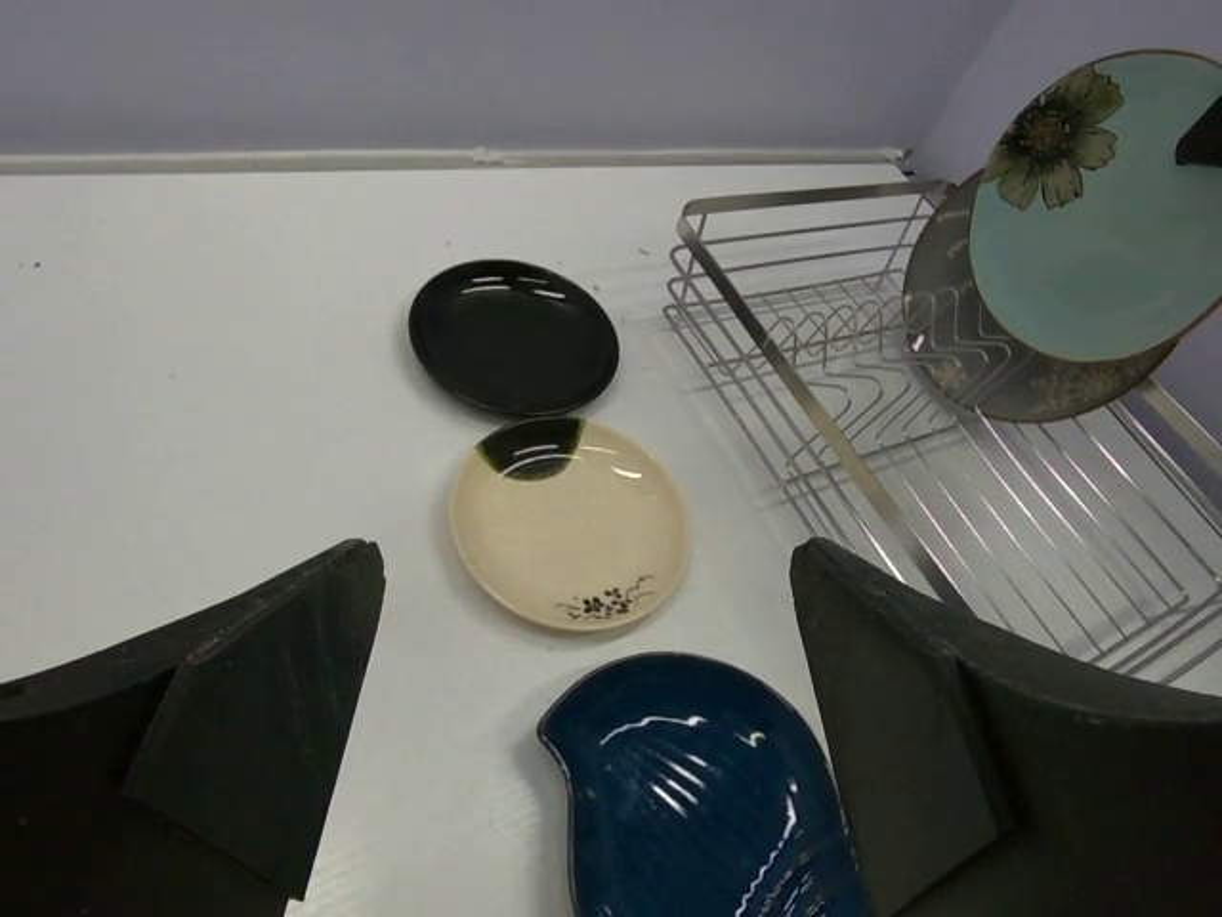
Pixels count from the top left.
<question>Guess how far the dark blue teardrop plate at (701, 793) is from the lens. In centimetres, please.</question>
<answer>about 38.0 centimeters</answer>
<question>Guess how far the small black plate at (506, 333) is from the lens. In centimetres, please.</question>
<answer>about 54.4 centimeters</answer>
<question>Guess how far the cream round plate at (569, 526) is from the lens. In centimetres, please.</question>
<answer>about 47.1 centimeters</answer>
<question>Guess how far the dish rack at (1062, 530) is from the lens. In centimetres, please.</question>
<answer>about 59.7 centimeters</answer>
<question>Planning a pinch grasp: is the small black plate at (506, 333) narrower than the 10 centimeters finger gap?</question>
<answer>no</answer>
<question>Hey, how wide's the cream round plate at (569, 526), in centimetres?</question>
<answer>about 15.3 centimeters</answer>
